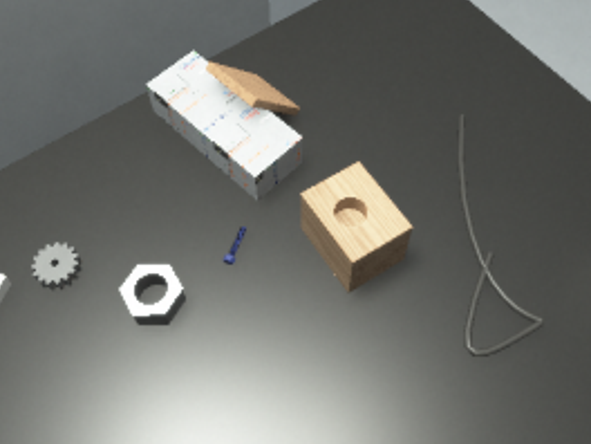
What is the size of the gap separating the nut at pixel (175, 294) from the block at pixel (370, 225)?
approx. 0.10 metres
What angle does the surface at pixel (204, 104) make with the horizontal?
approx. 0°
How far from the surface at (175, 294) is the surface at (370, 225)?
approx. 0.15 metres
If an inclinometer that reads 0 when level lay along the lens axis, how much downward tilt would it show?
approx. 61°
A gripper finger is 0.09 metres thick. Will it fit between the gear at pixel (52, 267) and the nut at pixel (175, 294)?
no
